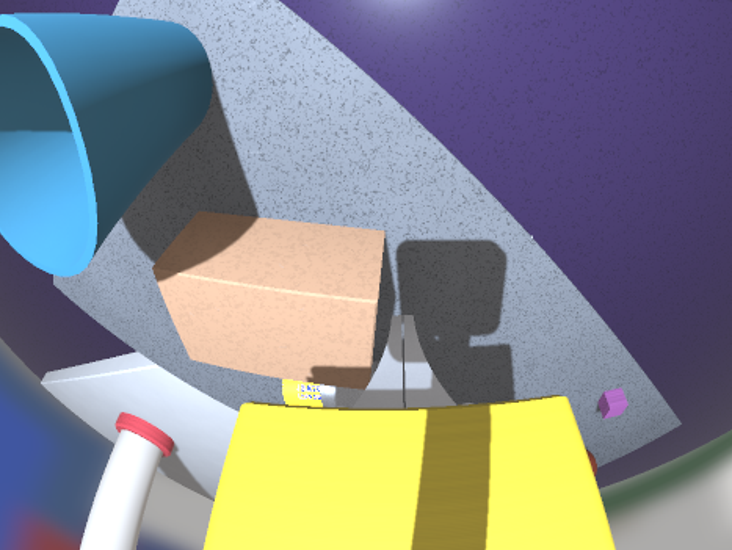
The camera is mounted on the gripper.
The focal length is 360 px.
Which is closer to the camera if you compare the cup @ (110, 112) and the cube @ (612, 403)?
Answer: The cup.
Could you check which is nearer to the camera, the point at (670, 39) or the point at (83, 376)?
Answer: The point at (83, 376).
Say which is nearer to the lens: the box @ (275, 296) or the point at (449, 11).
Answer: The box @ (275, 296).
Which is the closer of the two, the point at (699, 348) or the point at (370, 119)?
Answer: The point at (370, 119).
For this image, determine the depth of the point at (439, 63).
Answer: Approx. 743 mm.
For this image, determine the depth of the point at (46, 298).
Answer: Approx. 1651 mm.
